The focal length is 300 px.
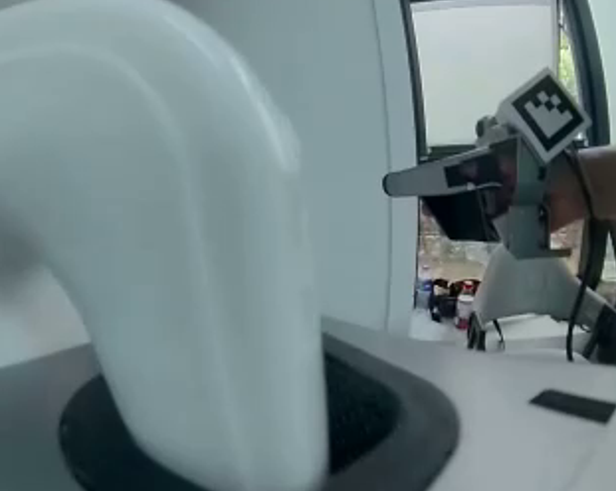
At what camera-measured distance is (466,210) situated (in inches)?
11.78

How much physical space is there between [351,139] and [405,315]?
2.439 ft

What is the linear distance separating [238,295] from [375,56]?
1.210m

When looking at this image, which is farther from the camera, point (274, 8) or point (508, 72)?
point (508, 72)

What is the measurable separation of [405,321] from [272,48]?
1.263 m

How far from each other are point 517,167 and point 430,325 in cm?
124.1

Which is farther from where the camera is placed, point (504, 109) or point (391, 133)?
point (391, 133)

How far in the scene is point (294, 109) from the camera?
1.115 metres

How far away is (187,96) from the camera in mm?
46

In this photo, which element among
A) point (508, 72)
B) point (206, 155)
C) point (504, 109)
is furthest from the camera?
point (508, 72)

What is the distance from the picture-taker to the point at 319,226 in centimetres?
123.8

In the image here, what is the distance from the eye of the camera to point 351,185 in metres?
1.163

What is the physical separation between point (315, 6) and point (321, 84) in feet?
1.107

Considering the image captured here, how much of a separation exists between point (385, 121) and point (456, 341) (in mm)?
915

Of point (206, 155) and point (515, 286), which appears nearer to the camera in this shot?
point (206, 155)

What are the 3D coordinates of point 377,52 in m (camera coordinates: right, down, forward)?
(0.294, -0.711, 0.987)

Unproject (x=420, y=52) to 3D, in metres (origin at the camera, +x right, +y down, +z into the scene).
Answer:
(0.599, -0.904, 1.258)

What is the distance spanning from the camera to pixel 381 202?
116.3cm

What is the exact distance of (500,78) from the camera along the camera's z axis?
4.044 ft

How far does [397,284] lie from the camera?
1237mm

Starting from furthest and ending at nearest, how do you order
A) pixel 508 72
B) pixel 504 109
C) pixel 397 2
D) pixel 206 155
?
pixel 508 72 → pixel 397 2 → pixel 504 109 → pixel 206 155

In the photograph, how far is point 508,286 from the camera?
3.471 ft

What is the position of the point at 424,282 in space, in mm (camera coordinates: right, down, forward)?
(544, 183, 1436)
